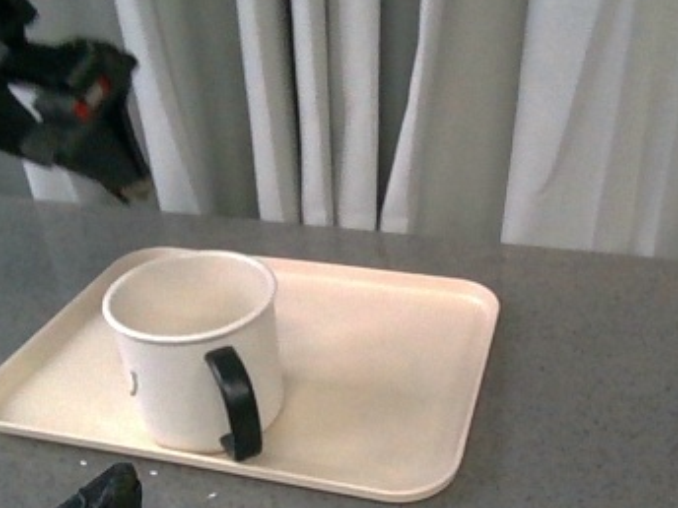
Which is the more faraway one, pixel 294,270 or pixel 136,323?
A) pixel 294,270
B) pixel 136,323
A
I'd like the distance from the camera to pixel 619,60.
A) 53 centimetres
B) 98 centimetres
C) 29 centimetres
A
What's the distance from my viewpoint to pixel 657,384?
A) 11 centimetres
B) 18 centimetres
C) 30 centimetres
D) 48 centimetres
D
So is pixel 334,495 further from the camera than 100 centimetres, would you say?
A) Yes
B) No
B
Does pixel 515,424 appear deeper in the image than pixel 217,2?
A) No
B) Yes
A
